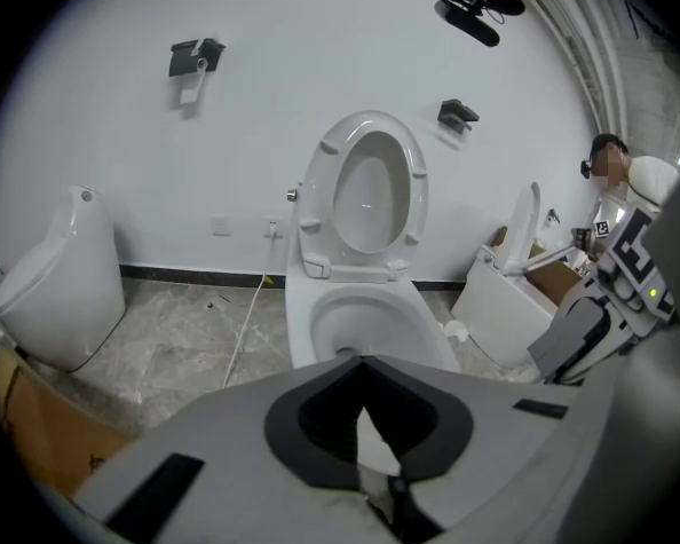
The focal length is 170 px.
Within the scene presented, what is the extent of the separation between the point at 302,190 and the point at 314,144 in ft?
1.212

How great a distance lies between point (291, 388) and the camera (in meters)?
0.068

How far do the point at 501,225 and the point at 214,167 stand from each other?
1736 millimetres

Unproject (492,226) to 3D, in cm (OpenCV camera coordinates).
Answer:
(107.6, -33.0, 93.8)

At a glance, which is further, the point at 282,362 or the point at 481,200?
the point at 481,200

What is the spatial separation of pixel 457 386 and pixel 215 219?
889mm

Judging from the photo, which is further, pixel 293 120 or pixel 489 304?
pixel 489 304

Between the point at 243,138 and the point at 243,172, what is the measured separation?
130mm

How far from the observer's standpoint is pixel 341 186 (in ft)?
1.352

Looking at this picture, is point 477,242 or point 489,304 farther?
point 477,242

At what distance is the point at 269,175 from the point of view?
0.607 meters

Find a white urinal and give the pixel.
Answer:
(57, 291)

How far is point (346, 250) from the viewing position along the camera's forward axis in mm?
426

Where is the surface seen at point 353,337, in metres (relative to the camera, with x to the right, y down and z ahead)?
(0.042, 0.215, 0.544)

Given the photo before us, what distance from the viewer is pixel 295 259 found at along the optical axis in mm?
459

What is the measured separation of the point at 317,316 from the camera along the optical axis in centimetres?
39.6

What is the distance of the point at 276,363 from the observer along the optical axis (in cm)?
58.7

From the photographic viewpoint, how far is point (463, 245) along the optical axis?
39.16 inches
